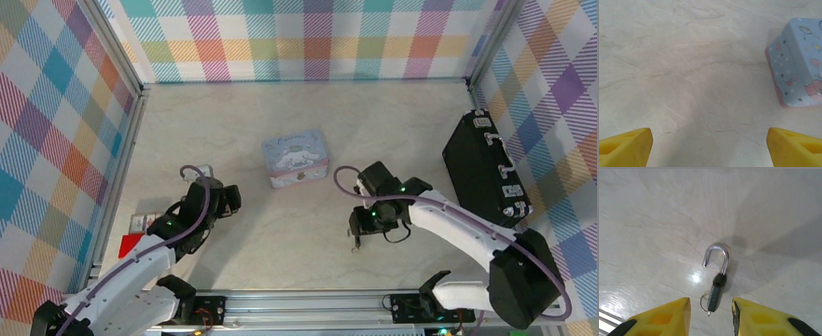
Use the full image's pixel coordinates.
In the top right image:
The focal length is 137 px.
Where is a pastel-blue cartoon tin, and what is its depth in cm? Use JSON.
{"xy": [797, 65], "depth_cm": 19.3}
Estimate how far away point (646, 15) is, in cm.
26.0
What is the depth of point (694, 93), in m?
0.217
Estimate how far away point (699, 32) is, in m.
0.264
